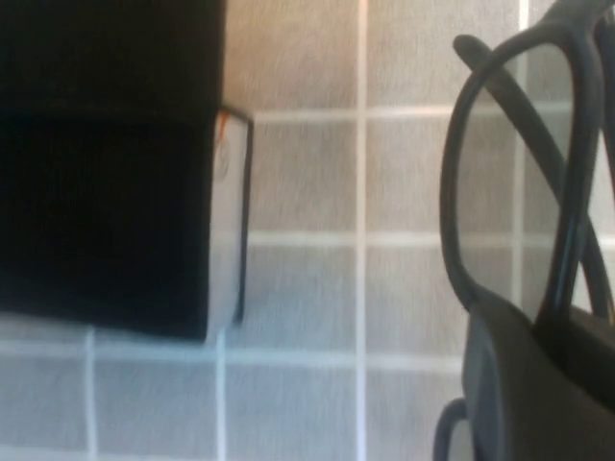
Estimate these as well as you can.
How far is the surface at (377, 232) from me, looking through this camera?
About 7.5 inches.
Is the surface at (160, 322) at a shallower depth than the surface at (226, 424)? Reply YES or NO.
YES.
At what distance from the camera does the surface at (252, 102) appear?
About 7.7 inches.
